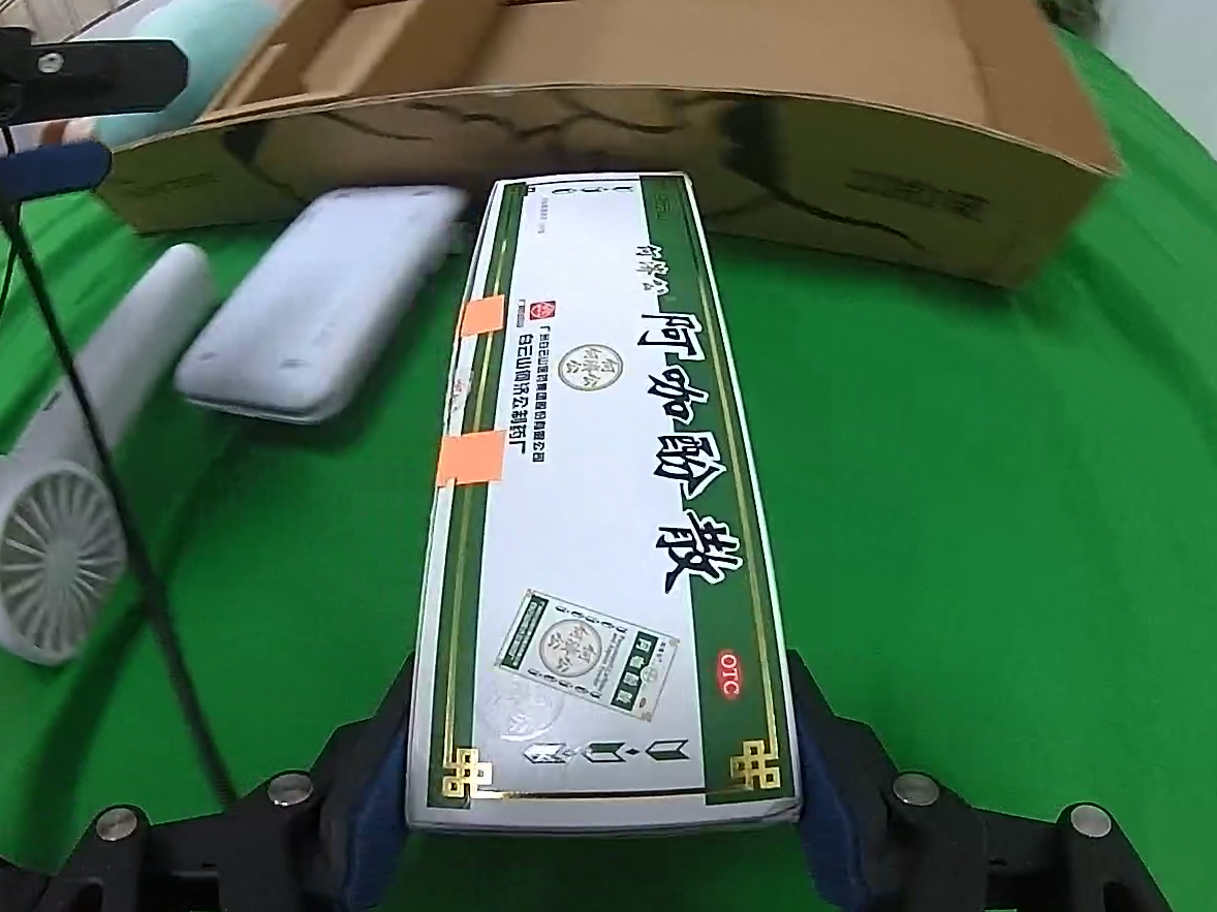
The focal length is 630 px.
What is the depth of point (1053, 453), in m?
0.166
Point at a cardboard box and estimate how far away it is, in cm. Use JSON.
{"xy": [787, 20], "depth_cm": 24.7}
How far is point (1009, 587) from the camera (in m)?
0.149
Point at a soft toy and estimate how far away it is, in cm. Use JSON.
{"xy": [219, 14], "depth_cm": 18.4}
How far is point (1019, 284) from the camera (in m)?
0.191
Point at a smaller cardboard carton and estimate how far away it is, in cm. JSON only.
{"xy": [603, 682], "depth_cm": 9.7}
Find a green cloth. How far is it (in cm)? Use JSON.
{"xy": [1097, 532], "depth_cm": 15.4}
